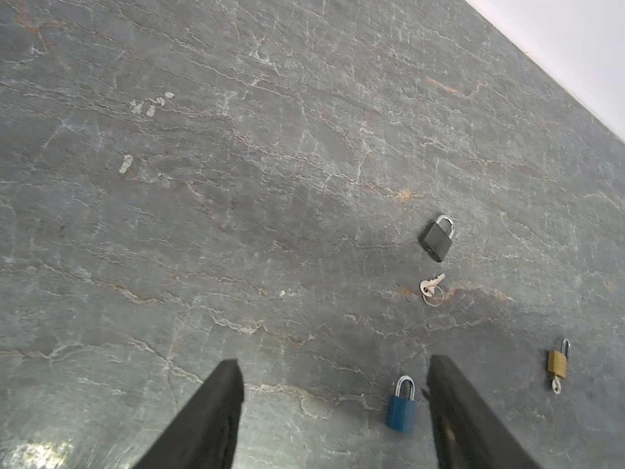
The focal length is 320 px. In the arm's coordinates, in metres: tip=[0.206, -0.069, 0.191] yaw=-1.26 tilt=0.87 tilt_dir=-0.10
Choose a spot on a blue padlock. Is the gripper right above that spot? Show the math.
Blue padlock: at (400, 411)
Going straight down, the gripper lands at: (224, 335)
Error right in the picture ≈ 0.156 m
Error up in the picture ≈ -0.065 m
Picture right, in the arm's axes = (cos(yaw), sin(yaw)) = (cos(-1.26), sin(-1.26)) = (0.306, -0.952)
Picture up, in the arm's axes = (-sin(yaw), cos(yaw)) = (0.952, 0.306)
Move = error right · picture right + error up · picture up = 0.156 · (0.306, -0.952) + (-0.065) · (0.952, 0.306) = (-0.014, -0.168) m
Goal = tip + move = (0.206, -0.069) + (-0.014, -0.168) = (0.192, -0.237) m
Distance to move = √((-0.014)² + (-0.168)²) = 0.169 m
Lined up (within 0.02 m)? 0.169 ≥ 0.02, so no
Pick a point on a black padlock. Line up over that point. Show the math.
Black padlock: at (434, 239)
Going straight down, the gripper lands at: (224, 335)
Error right in the picture ≈ 0.213 m
Error up in the picture ≈ 0.084 m
Picture right, in the arm's axes = (cos(yaw), sin(yaw)) = (cos(-1.26), sin(-1.26)) = (0.306, -0.952)
Picture up, in the arm's axes = (-sin(yaw), cos(yaw)) = (0.952, 0.306)
Move = error right · picture right + error up · picture up = 0.213 · (0.306, -0.952) + 0.084 · (0.952, 0.306) = (0.145, -0.177) m
Goal = tip + move = (0.206, -0.069) + (0.145, -0.177) = (0.351, -0.246) m
Distance to move = √(0.145² + (-0.177)²) = 0.229 m
Lined up to begin with (within 0.02 m)? 0.229 ≥ 0.02, so no
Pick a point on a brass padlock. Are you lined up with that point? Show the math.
Brass padlock: at (557, 358)
Going straight down, the gripper lands at: (224, 335)
Error right in the picture ≈ 0.388 m
Error up in the picture ≈ -0.037 m
Picture right, in the arm's axes = (cos(yaw), sin(yaw)) = (cos(-1.26), sin(-1.26)) = (0.306, -0.952)
Picture up, in the arm's axes = (-sin(yaw), cos(yaw)) = (0.952, 0.306)
Move = error right · picture right + error up · picture up = 0.388 · (0.306, -0.952) + (-0.037) · (0.952, 0.306) = (0.084, -0.381) m
Goal = tip + move = (0.206, -0.069) + (0.084, -0.381) = (0.290, -0.450) m
Distance to move = √(0.084² + (-0.381)²) = 0.390 m
Lined up (within 0.02 m)? 0.390 ≥ 0.02, so no
